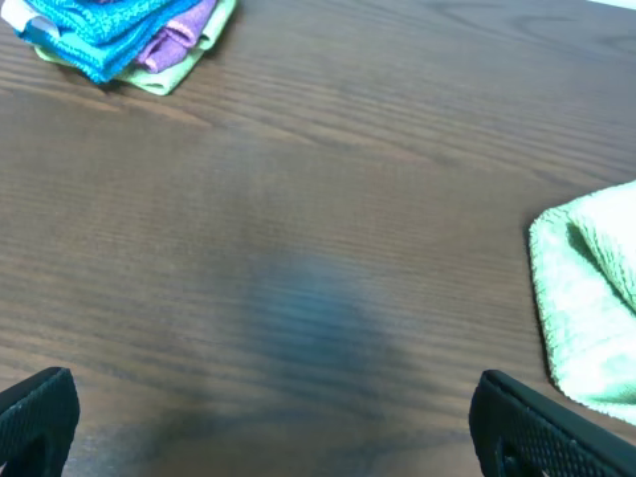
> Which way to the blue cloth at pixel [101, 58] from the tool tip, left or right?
Left.
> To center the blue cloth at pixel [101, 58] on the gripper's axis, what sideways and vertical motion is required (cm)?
10.3 centimetres to the left; 5.6 centimetres up.
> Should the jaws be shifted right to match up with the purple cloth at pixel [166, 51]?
No.
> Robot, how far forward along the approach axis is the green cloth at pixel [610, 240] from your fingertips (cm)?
16.1 centimetres.
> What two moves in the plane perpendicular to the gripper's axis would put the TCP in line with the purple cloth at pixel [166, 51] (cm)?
7.2 centimetres to the left; 5.9 centimetres up.
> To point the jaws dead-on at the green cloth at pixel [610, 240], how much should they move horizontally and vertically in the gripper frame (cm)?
20.6 centimetres to the right; 4.2 centimetres down.
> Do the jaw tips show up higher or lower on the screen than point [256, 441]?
Higher.
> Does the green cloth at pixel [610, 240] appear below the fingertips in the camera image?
No.
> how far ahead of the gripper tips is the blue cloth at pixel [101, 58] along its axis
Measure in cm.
21.1 centimetres.
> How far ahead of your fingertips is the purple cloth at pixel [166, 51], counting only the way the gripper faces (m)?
0.251 metres.
